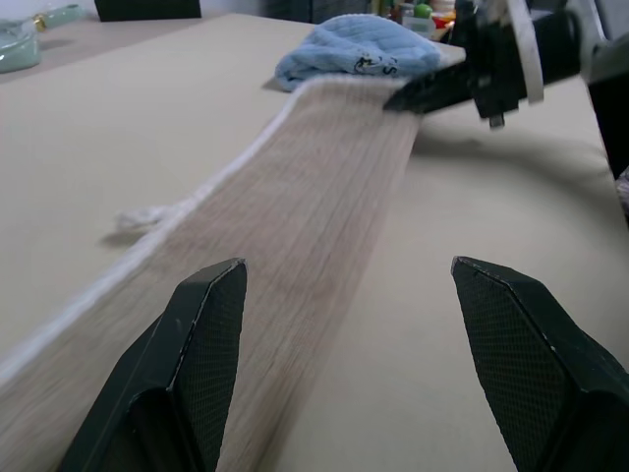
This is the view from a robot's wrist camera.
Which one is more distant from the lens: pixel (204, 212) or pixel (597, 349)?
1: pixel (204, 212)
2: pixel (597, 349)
1
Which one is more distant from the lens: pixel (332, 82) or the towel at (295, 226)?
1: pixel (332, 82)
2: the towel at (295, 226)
1
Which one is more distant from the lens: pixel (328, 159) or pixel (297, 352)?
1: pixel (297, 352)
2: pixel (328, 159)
2
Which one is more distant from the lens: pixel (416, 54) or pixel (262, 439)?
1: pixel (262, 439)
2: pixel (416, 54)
2
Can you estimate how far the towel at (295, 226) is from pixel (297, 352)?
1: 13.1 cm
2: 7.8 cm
2
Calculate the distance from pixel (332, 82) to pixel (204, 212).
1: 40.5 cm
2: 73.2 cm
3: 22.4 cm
3
